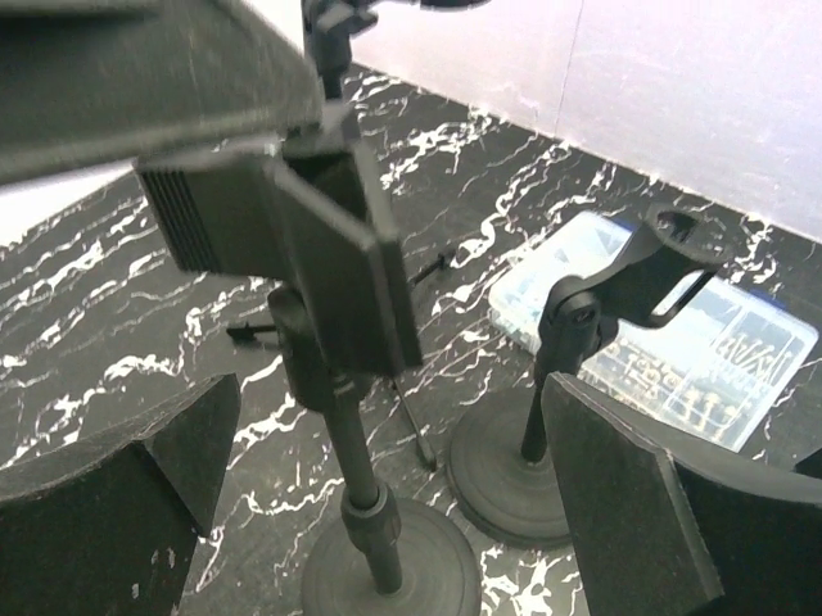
Which direction, left or right, aligns the end effector with the black clip stand located at (502, 480)?
Right.
Forward gap along the approach axis between gripper tips and the black clip stand located at (502, 480)?
About 2.7 inches.
